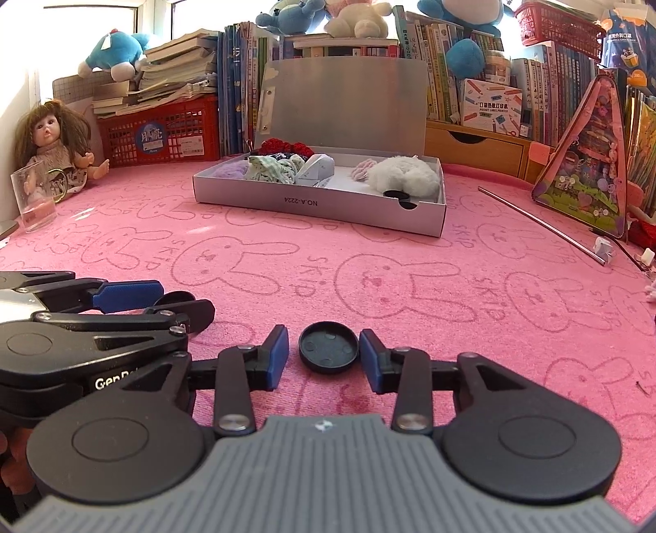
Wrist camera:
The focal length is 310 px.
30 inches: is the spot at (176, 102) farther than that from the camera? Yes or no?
no
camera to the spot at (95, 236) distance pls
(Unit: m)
0.288 meters
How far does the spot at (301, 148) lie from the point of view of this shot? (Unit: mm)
466 millimeters
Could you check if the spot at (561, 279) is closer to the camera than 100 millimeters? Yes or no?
no
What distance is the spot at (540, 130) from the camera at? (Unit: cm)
44.3 centimeters
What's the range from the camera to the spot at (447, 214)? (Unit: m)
0.342 meters
